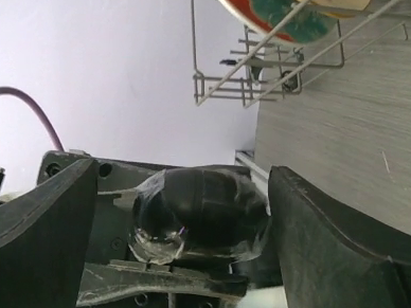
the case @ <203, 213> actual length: 4 centimetres.
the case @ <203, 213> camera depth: 11 centimetres.
